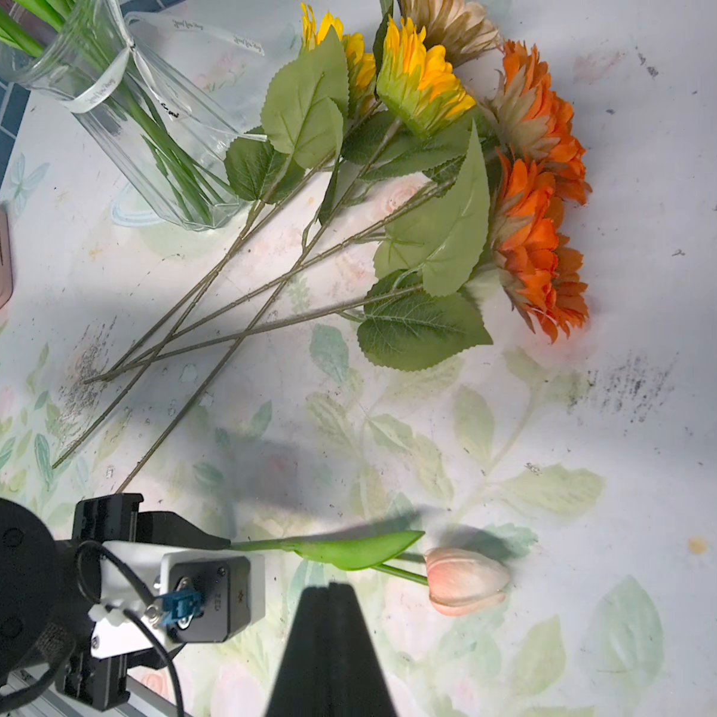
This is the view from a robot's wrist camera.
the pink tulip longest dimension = 49 millimeters
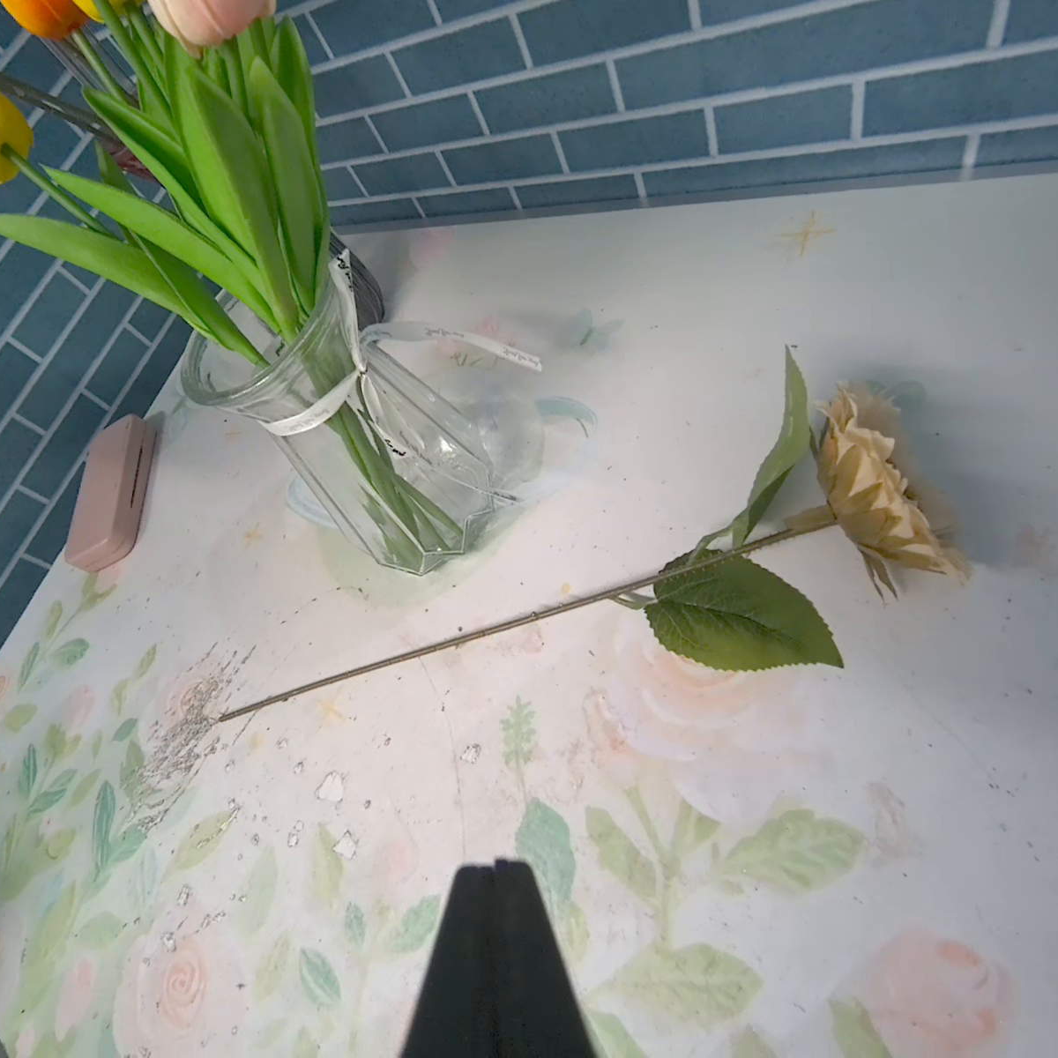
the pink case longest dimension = 165 millimeters
